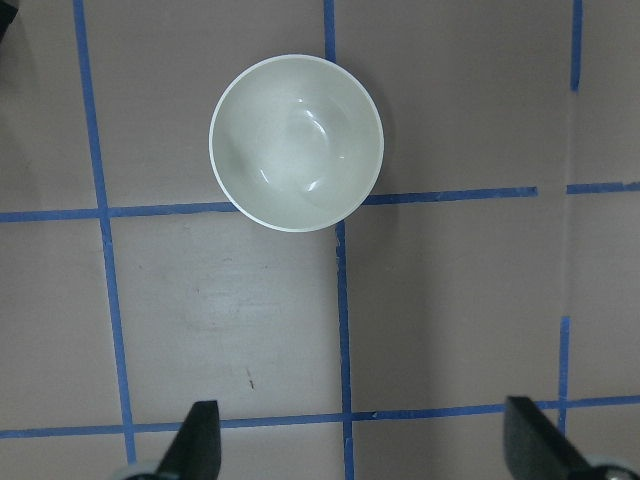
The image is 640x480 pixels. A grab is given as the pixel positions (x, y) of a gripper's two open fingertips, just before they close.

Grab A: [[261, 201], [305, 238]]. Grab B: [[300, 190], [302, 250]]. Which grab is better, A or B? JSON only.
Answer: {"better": "B", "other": "slips"}

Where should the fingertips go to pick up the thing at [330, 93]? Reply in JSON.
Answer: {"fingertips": [[299, 195], [299, 246]]}

